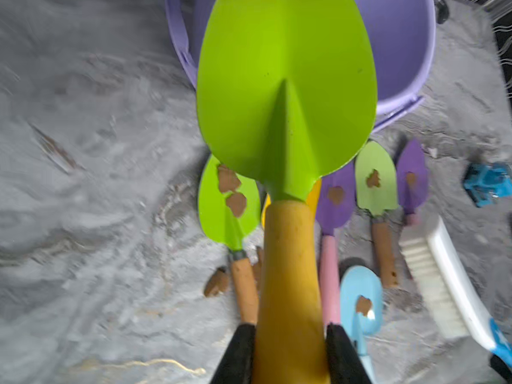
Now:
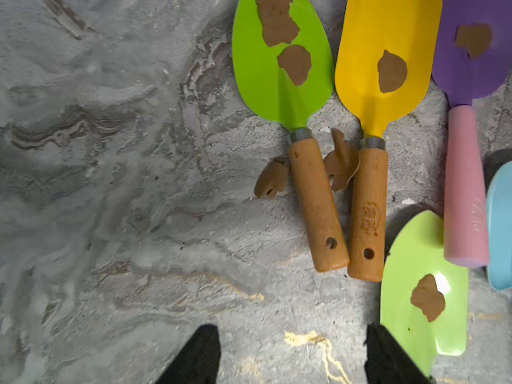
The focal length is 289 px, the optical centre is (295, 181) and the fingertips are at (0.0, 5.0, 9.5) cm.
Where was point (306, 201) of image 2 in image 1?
[242, 300]
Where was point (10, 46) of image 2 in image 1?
out of view
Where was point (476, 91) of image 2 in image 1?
[336, 225]
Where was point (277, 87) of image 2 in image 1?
[224, 219]
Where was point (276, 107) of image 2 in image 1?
[223, 232]
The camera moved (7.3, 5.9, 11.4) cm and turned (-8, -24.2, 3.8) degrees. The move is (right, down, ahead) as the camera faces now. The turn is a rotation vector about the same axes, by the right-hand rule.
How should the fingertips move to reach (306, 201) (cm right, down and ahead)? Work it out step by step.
In image 1: (242, 300)
Lens distortion: small
Corrected for the turn = (242, 300) rotated by (8, 24.2, -3.8) degrees = (372, 255)
Parallax in x = 372 − 306 = 66 px
Pixels from centre = 372 − 295 = 77 px
Depth = (focal length × move right − pixels from centre × move ahead) / parallax = (289 × 7.3 − 77 × 11.4) / 66 = (2109.7 − 877.8) / 66 = 1231.9 / 66 = 18.7 cm
Right of the camera = (x − centre x) × depth / focal length = (306 − 295) × 18.7 / 289 = 0.7 cm
Down from the camera = (y − centre y) × depth / focal length = (201 − 181) × 18.7 / 289 = 1.3 cm
From the fingertips = (right, down, depth) − fingertips = (0.7, 1.3, 18.7) − (0.0, 5.0, 9.5) = (0.7, -3.7, 9.2) cm
Would the fingertips close on that exact spot? no
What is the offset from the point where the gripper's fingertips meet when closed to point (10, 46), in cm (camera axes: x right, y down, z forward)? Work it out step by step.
In image 1: out of view, so can't triangulate
Estimated depth ≈ 20.3 cm
Right of the camera ≈ -20.1 cm
Down from the camera ≈ -8.9 cm
From the fingertips = (right, down, depth) − fingertips = (-20.1, -8.9, 20.3) − (0.0, 5.0, 9.5) = (-20.1, -13.9, 10.8) cm
Would the fingertips close on that exact spot? no
